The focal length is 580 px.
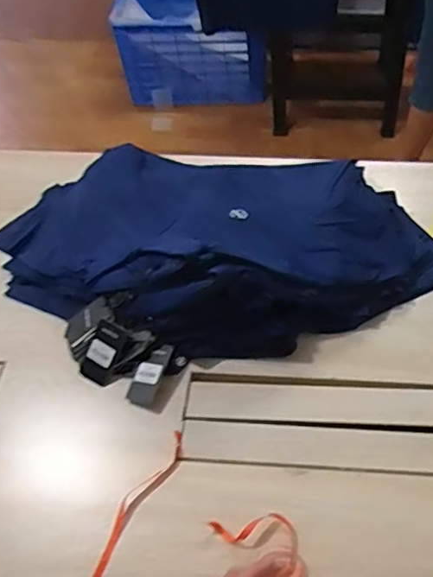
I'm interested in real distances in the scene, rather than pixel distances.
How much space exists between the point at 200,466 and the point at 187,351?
0.18 metres

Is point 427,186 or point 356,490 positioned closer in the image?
point 356,490

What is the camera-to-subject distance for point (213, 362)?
0.91 metres

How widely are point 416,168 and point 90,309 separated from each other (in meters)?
0.69

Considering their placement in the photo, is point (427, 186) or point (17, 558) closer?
point (17, 558)

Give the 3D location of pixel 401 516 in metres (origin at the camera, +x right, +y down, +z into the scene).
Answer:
(0.247, 0.305, 0.732)

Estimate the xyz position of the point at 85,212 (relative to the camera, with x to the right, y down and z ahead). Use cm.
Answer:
(-22.4, -12.9, 106.6)

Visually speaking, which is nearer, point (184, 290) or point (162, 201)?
point (184, 290)

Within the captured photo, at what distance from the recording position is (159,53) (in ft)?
7.97

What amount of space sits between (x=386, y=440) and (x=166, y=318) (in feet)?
1.23

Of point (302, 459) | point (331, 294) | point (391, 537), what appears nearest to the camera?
point (391, 537)

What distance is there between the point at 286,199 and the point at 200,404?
39.8 cm

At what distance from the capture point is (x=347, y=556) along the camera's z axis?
71.5 centimetres

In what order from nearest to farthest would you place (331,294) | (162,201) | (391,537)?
(391,537) < (331,294) < (162,201)

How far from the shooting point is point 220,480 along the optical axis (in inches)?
31.32

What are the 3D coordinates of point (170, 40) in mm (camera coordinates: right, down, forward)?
(-166, -956, 2378)

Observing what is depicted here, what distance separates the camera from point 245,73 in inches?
96.38

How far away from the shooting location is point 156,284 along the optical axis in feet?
2.90

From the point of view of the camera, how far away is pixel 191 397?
2.893ft

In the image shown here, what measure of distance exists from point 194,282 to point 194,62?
1791 mm

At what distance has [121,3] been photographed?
2.36 meters

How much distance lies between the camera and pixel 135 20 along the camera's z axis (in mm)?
2385

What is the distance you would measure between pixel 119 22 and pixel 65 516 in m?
2.04
